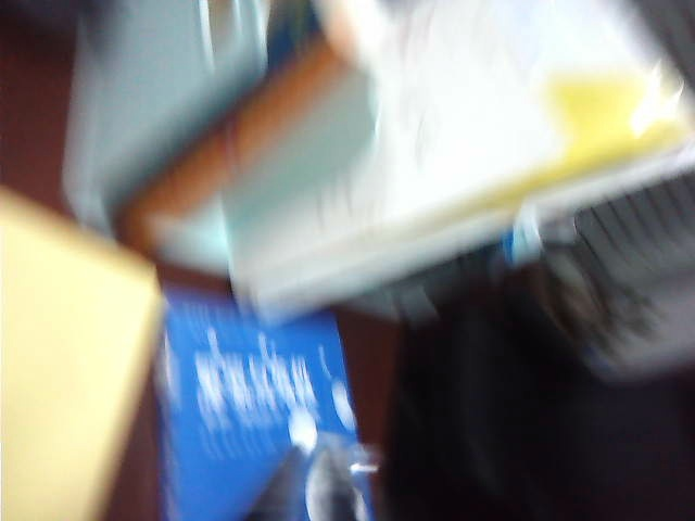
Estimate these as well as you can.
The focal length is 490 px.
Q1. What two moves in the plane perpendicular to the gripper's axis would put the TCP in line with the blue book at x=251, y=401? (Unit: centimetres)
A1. left by 6.4, down by 16.5

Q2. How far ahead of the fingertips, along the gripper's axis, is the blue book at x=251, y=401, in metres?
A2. 0.181

